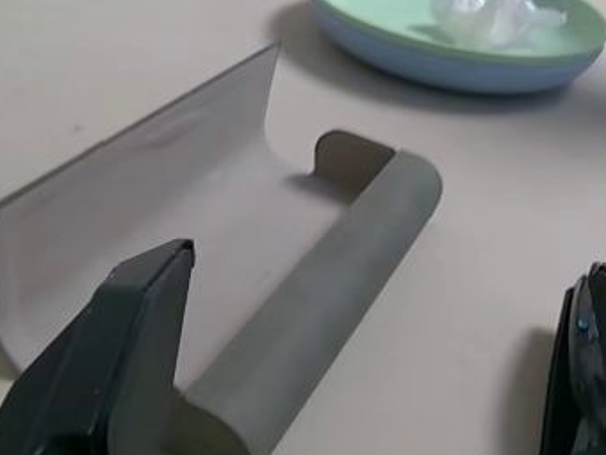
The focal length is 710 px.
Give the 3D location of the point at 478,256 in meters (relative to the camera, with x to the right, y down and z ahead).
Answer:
(0.072, 0.012, 0.283)

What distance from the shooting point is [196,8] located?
1.508ft

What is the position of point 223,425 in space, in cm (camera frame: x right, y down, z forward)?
(-2.0, 4.9, 17.4)

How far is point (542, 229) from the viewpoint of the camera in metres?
0.304

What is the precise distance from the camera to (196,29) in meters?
0.431

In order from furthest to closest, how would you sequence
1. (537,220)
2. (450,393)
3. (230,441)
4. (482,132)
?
(482,132) > (537,220) > (450,393) > (230,441)

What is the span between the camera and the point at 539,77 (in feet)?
1.278

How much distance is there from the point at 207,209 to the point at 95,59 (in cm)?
14.7

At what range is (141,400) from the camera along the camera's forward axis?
9.5 centimetres

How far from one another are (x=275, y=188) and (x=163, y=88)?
0.336ft

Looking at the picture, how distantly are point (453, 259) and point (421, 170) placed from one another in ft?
0.124

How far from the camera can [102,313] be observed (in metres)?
0.098

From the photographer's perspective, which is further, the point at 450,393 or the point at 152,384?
the point at 450,393

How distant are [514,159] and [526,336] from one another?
0.428ft

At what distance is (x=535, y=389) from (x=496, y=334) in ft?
0.085

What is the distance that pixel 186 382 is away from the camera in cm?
21.2

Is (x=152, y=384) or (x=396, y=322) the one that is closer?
(x=152, y=384)

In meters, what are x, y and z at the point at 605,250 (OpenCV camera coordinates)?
(0.130, 0.010, 0.295)

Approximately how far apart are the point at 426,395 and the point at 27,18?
1.076 feet

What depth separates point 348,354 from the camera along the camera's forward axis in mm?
231

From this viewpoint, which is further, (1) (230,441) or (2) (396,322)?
(2) (396,322)

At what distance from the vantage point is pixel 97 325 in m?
0.096

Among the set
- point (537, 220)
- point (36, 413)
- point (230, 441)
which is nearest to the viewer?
point (36, 413)
